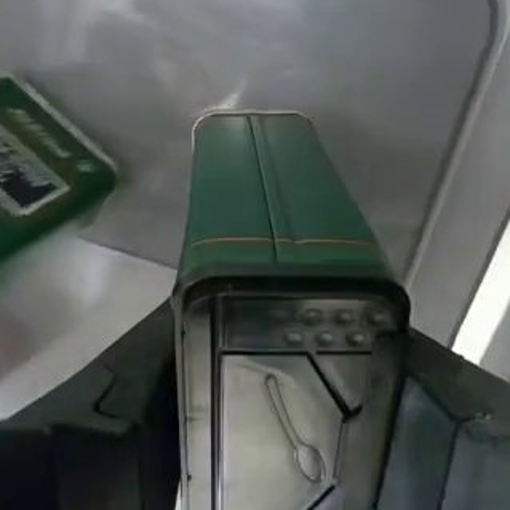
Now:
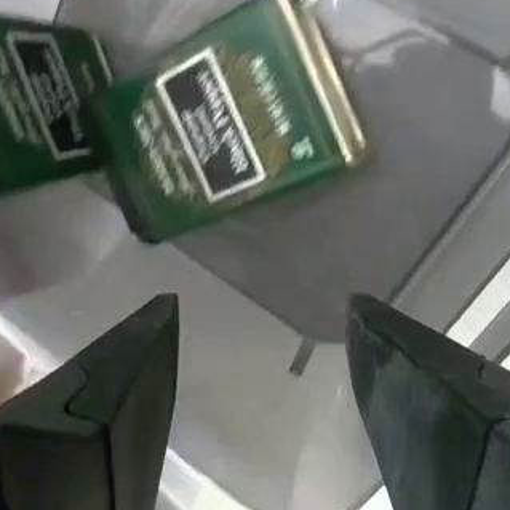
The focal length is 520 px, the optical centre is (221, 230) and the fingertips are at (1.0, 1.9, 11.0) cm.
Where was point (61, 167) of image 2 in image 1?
[32, 222]
